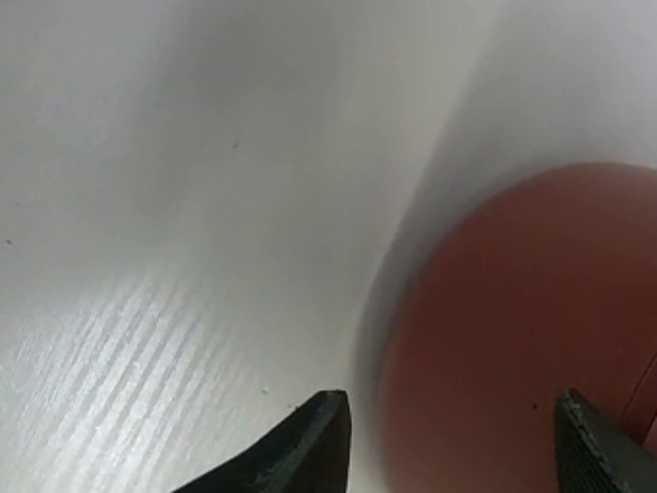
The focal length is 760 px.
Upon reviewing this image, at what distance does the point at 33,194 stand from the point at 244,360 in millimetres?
65

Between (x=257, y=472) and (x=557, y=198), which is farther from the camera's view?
(x=557, y=198)

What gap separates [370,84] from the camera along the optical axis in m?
0.20

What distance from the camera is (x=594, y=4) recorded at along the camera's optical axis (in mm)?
232

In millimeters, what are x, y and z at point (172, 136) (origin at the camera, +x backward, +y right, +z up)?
(-180, -34, 24)

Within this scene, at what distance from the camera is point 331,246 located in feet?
0.68

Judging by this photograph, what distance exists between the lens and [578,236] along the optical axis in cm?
17.9

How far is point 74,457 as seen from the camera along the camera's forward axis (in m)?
0.18

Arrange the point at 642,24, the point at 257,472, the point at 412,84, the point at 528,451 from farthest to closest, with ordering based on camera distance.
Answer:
the point at 642,24 → the point at 412,84 → the point at 528,451 → the point at 257,472

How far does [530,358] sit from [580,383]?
0.054 ft

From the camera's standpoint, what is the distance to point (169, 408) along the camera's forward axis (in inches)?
7.64

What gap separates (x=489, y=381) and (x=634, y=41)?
140 mm

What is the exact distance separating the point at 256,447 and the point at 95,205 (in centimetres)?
8.2

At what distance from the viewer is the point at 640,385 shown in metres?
0.14

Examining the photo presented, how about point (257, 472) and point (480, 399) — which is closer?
point (257, 472)

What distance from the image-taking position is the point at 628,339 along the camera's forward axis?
144 mm

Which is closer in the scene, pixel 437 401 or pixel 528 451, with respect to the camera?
pixel 528 451

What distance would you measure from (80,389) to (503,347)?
0.324 feet

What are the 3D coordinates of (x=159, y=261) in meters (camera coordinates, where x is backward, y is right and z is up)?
(-0.184, -0.039, -0.004)

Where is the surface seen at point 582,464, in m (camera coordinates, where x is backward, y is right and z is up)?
(-0.109, 0.039, -0.033)

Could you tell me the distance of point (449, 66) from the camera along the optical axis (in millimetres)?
211

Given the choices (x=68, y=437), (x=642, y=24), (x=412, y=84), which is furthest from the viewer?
(x=642, y=24)
